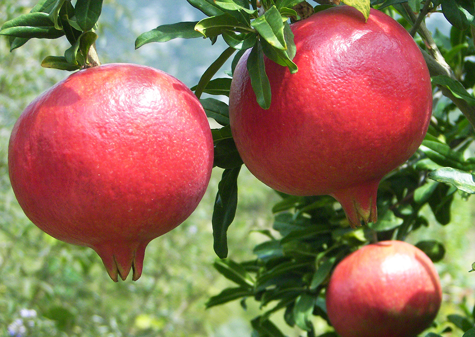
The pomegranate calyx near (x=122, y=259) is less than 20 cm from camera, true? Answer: No.
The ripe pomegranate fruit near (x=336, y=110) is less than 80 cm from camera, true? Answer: Yes.
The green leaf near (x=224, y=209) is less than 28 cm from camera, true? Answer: No.
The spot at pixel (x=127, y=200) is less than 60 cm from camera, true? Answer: Yes.
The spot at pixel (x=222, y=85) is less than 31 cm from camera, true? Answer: No.
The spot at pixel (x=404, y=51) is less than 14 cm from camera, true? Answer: No.
